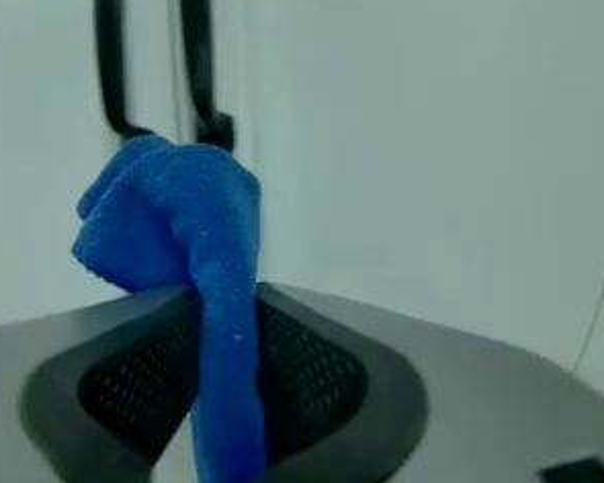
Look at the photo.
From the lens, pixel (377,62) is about 4.6 inches away.
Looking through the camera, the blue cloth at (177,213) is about 3.8 inches away.
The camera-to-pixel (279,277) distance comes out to 6.1 inches.
